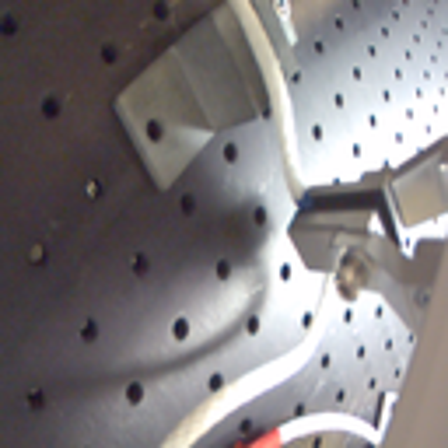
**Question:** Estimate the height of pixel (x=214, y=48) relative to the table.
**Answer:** Its height is 0.024 m.

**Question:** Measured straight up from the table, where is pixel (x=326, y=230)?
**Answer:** Its height is 0.045 m.

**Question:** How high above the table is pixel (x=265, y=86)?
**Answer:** It's 0.030 m up.

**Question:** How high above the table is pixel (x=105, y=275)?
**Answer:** It's 0.000 m up.

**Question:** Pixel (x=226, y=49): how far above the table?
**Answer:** Its height is 0.029 m.

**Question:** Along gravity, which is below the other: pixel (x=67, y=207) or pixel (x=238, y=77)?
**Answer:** Pixel (x=67, y=207) is lower.

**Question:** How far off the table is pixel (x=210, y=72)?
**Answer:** It's 0.017 m up.

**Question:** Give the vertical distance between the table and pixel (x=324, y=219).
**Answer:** Its height is 0.042 m.

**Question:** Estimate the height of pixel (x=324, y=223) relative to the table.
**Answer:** It's 0.042 m up.

